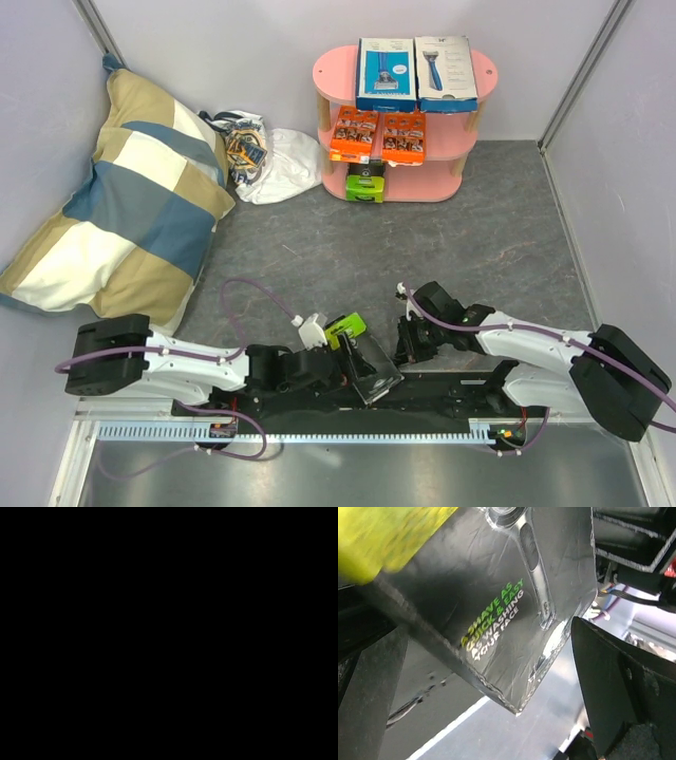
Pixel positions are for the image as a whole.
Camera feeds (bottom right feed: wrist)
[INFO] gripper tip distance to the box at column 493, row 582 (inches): 1.9
